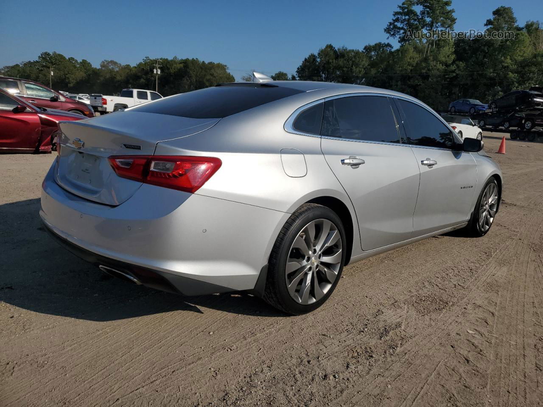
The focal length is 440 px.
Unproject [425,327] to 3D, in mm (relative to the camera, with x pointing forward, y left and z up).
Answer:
(3053, -1070, -864)

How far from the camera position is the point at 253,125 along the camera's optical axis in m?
2.84

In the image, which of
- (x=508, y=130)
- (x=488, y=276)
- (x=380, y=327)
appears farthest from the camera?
(x=508, y=130)

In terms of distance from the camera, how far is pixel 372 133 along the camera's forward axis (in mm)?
3682

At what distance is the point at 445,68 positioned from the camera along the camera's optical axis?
61.9 m

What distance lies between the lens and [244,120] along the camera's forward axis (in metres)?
2.87

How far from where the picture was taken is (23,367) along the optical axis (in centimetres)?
238

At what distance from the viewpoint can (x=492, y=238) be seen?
5402 mm

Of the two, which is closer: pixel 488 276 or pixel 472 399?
pixel 472 399

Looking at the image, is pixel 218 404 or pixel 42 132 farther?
pixel 42 132

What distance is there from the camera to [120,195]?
8.41 feet

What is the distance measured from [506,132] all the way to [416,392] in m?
33.4

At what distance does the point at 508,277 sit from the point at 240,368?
2.91 metres

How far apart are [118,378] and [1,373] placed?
61cm

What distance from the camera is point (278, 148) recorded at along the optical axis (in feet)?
9.30

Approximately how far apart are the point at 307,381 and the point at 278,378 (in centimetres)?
16

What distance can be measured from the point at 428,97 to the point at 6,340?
65.3 metres

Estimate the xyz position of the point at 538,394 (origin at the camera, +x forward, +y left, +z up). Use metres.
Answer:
(2.38, -1.44, -1.04)

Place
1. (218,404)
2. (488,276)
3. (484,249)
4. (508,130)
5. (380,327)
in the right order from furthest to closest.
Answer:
1. (508,130)
2. (484,249)
3. (488,276)
4. (380,327)
5. (218,404)

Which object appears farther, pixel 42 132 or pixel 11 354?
pixel 42 132

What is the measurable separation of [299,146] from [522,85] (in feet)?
198

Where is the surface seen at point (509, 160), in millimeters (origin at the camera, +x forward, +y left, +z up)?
(15344, -8290, 1501)

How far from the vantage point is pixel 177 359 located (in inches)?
100
